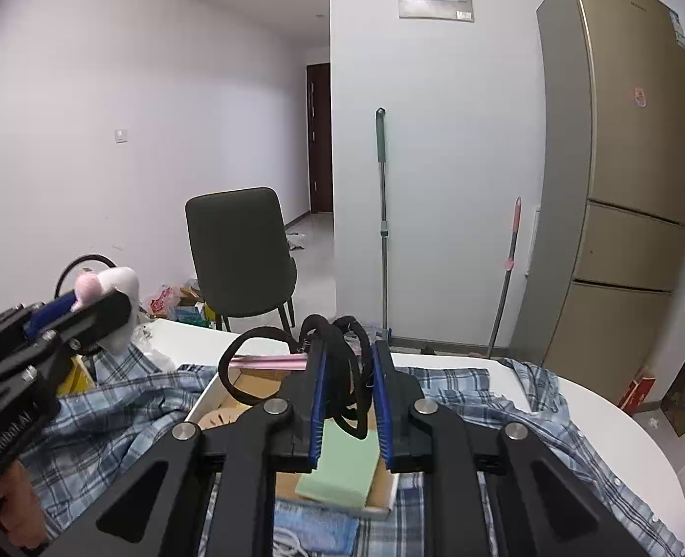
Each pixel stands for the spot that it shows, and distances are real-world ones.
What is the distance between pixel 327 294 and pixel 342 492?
209.2cm

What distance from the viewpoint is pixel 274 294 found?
1252 mm

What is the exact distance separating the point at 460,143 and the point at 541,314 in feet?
2.569

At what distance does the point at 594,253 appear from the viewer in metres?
0.675

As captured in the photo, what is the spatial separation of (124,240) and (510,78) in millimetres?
2254

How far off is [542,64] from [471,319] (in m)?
1.294

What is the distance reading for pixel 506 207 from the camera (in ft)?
3.799

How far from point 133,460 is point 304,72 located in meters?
4.461

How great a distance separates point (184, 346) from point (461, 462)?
0.550 metres

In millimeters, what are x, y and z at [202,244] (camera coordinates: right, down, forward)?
(-526, -126, 1039)

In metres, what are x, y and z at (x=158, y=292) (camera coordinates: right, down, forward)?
(-1.320, 0.109, 1.864)

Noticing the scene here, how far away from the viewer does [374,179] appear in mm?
1293

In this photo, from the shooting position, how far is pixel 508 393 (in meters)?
0.376

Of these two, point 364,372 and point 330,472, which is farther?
point 330,472

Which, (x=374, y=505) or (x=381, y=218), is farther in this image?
(x=381, y=218)

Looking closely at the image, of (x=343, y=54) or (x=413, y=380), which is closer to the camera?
(x=413, y=380)

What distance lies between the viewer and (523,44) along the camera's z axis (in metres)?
0.806

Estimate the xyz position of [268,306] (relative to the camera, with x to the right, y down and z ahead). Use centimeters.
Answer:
(-31.8, 12.3, 126.6)

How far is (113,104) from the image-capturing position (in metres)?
1.163

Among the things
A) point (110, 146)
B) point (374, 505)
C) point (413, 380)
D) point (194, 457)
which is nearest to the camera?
point (194, 457)

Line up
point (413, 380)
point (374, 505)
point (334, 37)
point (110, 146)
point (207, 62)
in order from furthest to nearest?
point (207, 62) → point (110, 146) → point (334, 37) → point (374, 505) → point (413, 380)

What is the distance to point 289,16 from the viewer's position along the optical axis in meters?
2.164

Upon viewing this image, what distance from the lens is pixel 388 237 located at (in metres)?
1.387
